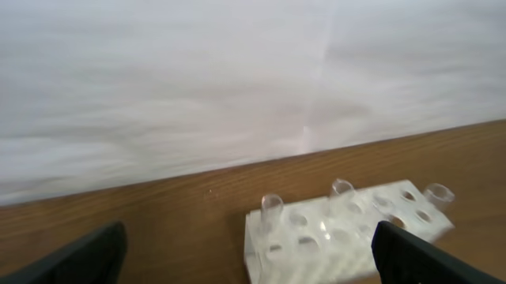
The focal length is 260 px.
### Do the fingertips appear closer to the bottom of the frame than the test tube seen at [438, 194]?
Yes.

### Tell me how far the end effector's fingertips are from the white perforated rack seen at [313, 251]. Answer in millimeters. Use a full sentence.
The Euclidean distance from the gripper fingertips to the white perforated rack seen at [313, 251] is 145 mm.

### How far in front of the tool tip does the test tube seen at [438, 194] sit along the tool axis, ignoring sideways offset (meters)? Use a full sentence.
Along the gripper's pointing direction, the test tube seen at [438, 194] lies ahead of the fingertips by 0.234 m.

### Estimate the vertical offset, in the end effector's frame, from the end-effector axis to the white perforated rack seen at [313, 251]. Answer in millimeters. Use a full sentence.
The up/down offset of the white perforated rack seen at [313, 251] from the tool axis, in the end effector's frame, is 105 mm down.

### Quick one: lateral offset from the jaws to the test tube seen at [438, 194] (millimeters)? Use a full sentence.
The lateral shift required before the jaws line up with the test tube seen at [438, 194] is 270 mm to the right.

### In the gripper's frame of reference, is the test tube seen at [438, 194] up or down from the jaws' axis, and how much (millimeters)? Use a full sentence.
The gripper's vertical error to the test tube seen at [438, 194], expressed in its own frame, is 157 mm down.

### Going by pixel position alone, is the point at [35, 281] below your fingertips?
Yes.

